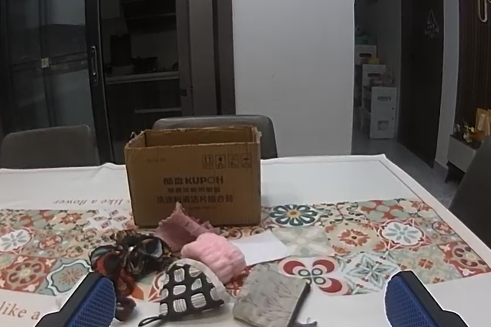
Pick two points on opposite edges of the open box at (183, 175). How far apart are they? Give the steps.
Physical size ~ 22.7 cm
Opposite edges: (127, 177), (260, 174)
Size in the image = sqrt((260 - 127)**2 + (177 - 174)**2) = 133 px
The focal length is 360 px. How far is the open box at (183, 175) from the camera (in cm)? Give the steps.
Depth = focal length * physical size / size in the image = 360 * 22.7 / 133 = 61.4 cm
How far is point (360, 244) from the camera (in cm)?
55.4
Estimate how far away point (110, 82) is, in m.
3.516
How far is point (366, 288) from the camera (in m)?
0.451
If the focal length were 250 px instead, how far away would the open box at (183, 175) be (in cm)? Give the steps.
Depth = focal length * physical size / size in the image = 250 * 22.7 / 133 = 42.7 cm
